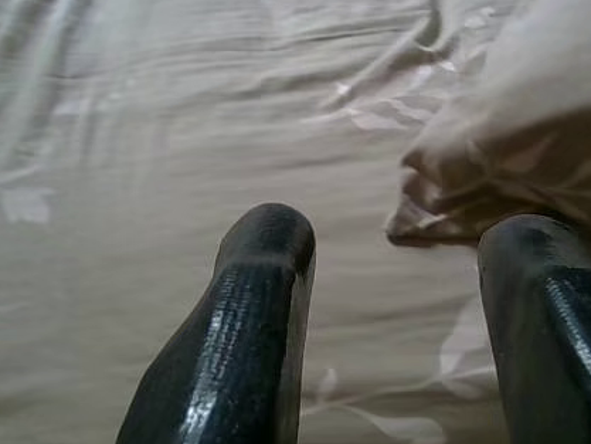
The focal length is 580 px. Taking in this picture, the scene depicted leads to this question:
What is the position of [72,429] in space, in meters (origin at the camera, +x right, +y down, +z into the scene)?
(-0.120, 0.112, 0.324)

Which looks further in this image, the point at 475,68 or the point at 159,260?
the point at 475,68

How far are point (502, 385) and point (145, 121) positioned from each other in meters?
0.411

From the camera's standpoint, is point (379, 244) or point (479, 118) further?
point (379, 244)

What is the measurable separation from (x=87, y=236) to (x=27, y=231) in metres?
0.042

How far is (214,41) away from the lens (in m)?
0.503

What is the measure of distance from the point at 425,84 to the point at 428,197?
0.440ft

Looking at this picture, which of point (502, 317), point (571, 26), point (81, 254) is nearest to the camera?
point (502, 317)

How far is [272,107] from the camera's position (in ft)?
1.478

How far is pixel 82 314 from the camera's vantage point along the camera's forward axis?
36.3cm

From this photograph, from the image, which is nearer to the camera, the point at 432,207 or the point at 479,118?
the point at 479,118

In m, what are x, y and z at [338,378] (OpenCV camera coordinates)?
(0.024, 0.086, 0.318)

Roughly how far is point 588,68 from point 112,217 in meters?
0.314

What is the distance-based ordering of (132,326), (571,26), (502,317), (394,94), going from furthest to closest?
(394,94)
(132,326)
(571,26)
(502,317)

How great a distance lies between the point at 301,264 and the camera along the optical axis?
0.271 feet

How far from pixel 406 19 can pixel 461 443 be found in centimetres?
36.1

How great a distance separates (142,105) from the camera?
1.530 ft

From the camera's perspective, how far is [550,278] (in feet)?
0.231

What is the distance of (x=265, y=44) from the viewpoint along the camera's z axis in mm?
496

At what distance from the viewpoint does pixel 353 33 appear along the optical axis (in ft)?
1.620

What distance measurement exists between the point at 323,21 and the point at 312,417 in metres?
0.347

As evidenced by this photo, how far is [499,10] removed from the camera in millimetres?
496

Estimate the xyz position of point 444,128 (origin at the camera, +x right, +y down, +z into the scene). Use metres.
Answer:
(0.091, -0.058, 0.341)
